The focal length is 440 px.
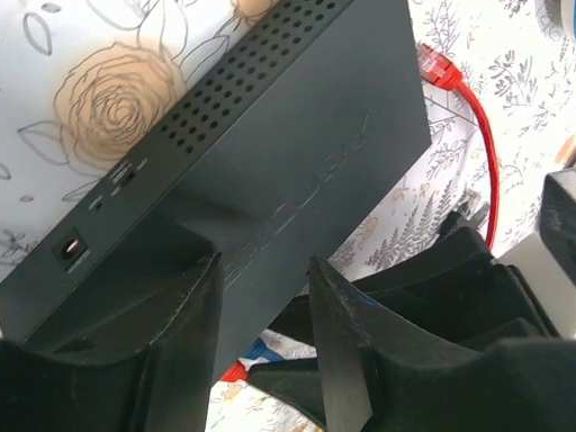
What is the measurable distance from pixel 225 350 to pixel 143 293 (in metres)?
0.06

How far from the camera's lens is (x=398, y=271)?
0.754 feet

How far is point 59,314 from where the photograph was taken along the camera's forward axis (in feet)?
0.38

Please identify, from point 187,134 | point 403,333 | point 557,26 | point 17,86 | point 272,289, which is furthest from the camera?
point 557,26

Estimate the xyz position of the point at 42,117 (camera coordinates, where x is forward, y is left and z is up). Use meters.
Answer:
(0.112, 0.064, 0.026)

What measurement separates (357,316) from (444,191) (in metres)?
0.25

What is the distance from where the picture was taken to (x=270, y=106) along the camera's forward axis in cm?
12.8

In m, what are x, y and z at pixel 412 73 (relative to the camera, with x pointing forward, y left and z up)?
(0.167, -0.047, 0.054)

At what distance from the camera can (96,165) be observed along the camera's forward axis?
5.08 inches

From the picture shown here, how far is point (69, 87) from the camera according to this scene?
0.11 m

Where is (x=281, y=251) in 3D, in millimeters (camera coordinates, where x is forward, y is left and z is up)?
(172, 2, -14)

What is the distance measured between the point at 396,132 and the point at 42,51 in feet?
0.43

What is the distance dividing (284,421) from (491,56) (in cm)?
30.2

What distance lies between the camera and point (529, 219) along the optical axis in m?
0.55

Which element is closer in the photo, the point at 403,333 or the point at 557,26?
the point at 403,333

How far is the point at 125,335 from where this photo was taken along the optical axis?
0.257 feet

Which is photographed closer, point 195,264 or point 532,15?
point 195,264

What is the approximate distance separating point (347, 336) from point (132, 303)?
7.7cm

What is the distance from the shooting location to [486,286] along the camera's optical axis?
21.2 cm

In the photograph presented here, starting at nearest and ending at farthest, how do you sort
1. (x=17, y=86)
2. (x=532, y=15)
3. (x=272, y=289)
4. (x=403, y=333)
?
(x=403, y=333) → (x=17, y=86) → (x=272, y=289) → (x=532, y=15)

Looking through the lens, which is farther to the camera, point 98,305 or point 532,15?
point 532,15

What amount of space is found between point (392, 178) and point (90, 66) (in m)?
0.13

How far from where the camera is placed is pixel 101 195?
0.13 m
